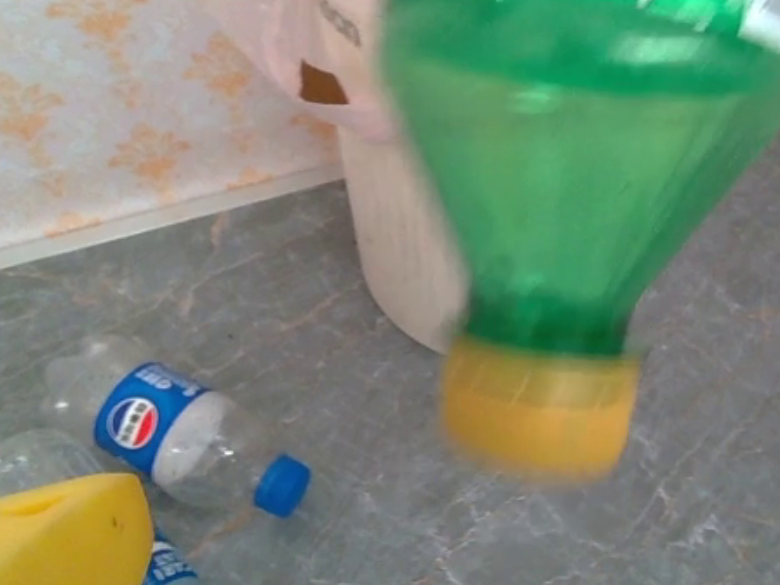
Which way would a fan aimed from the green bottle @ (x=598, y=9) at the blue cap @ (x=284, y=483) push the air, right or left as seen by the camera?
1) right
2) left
2)
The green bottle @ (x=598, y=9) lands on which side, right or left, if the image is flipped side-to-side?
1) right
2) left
2)
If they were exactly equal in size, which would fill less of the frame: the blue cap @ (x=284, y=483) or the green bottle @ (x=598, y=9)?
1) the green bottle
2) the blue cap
2)
